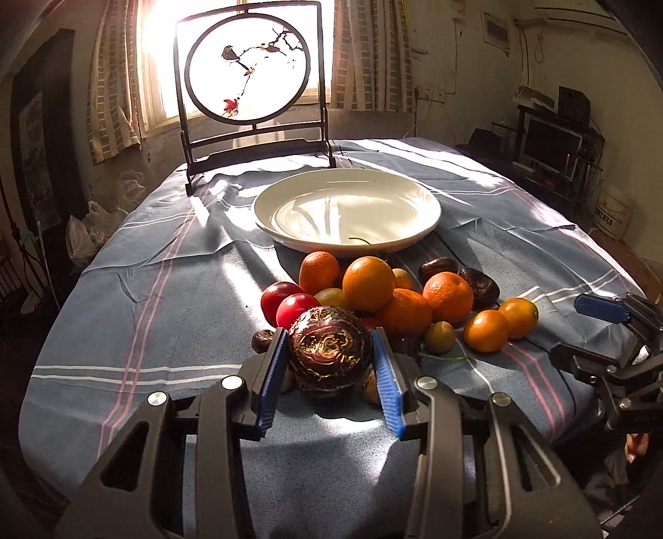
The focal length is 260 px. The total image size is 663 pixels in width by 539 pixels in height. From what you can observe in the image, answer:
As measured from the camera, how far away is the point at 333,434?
0.406 ft

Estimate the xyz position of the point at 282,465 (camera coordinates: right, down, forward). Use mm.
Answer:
(-26, 107, 110)

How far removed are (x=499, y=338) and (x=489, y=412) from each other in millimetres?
130

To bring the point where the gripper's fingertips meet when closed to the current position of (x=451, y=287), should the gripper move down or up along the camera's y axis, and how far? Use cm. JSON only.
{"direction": "up", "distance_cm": 2.2}

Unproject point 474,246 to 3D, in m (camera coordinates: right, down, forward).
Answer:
(0.176, -0.031, 0.273)

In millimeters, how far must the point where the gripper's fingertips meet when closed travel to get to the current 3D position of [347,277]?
58

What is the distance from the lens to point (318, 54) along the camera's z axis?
1.451 feet

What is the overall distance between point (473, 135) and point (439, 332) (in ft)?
4.864

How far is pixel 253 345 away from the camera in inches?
6.75

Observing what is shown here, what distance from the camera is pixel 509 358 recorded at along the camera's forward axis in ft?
0.522

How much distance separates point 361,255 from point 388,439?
0.574ft

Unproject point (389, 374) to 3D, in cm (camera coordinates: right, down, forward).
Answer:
(2.2, 3.7, 8.6)

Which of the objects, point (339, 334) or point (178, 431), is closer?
point (178, 431)

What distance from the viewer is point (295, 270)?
0.882ft

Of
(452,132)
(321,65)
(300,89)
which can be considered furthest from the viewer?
(452,132)

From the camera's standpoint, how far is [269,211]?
0.348m

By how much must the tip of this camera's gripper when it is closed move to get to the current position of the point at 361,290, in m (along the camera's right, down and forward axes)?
(0.022, -0.022, 0.042)

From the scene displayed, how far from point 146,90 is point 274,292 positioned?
59.58 inches

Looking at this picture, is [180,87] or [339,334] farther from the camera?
[180,87]

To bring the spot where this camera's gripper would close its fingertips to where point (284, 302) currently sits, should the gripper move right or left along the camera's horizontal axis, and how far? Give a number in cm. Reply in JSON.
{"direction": "left", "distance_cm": 3.0}

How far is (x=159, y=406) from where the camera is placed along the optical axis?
0.059 meters

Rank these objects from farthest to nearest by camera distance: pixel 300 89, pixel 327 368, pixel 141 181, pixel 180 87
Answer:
pixel 141 181 → pixel 300 89 → pixel 180 87 → pixel 327 368

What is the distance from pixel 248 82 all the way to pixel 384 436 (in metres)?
0.666

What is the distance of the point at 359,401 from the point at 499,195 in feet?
1.673

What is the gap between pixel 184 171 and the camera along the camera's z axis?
62.8 centimetres

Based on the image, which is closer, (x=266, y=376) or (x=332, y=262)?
(x=266, y=376)

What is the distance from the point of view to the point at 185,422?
0.062 m
